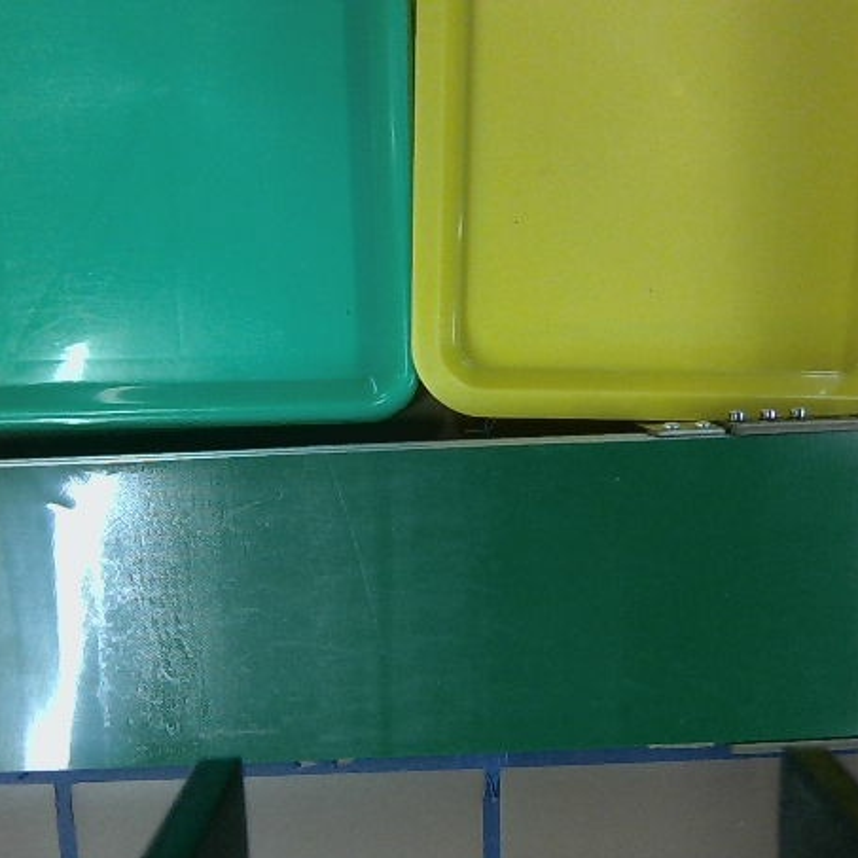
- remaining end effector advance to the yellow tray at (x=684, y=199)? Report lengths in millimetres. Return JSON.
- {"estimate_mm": 313}
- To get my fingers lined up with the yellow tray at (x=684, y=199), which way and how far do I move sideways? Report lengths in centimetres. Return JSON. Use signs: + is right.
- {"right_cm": 11.2}
